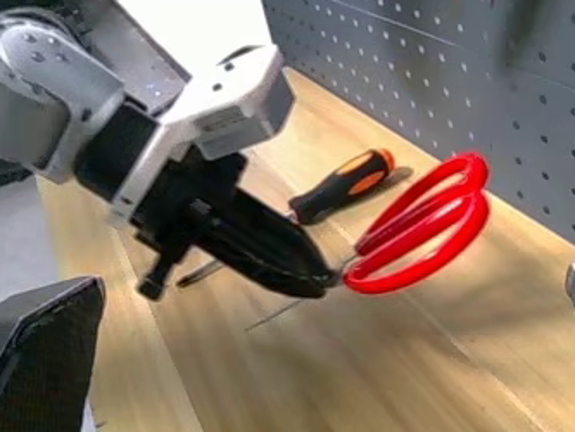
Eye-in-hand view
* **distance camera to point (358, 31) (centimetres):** 55.9
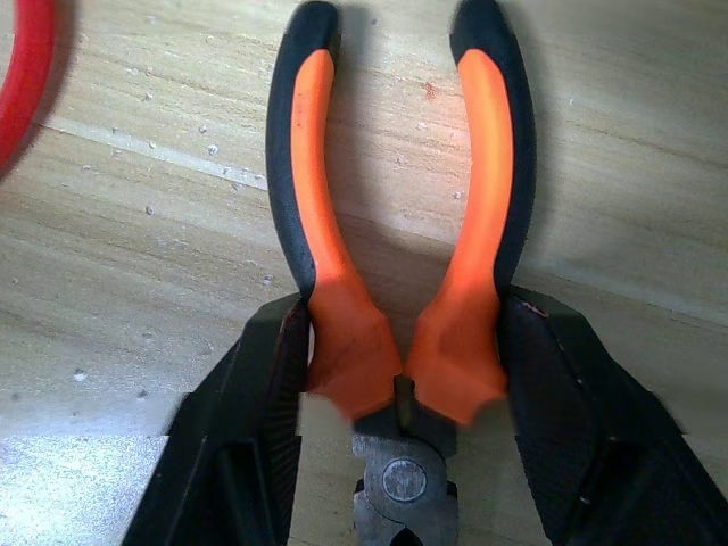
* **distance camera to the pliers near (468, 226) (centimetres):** 9.2
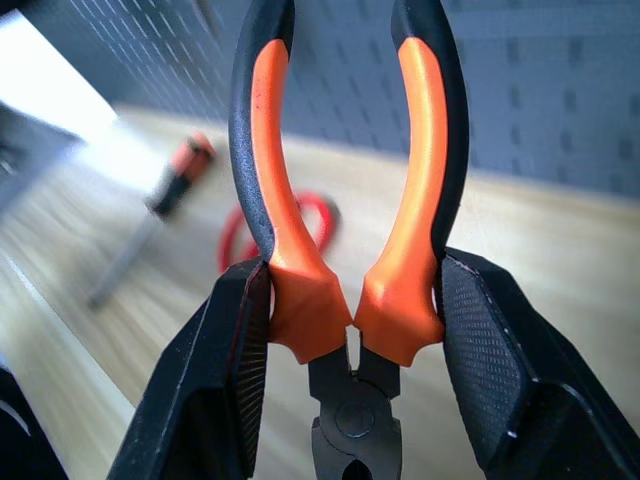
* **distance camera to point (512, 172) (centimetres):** 23.9
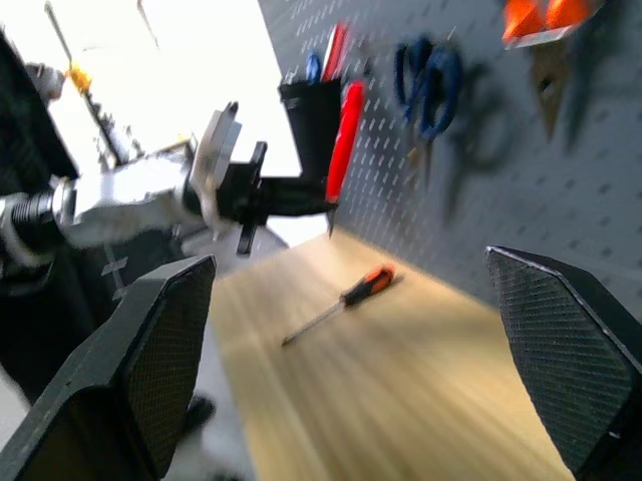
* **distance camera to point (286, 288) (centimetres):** 65.4
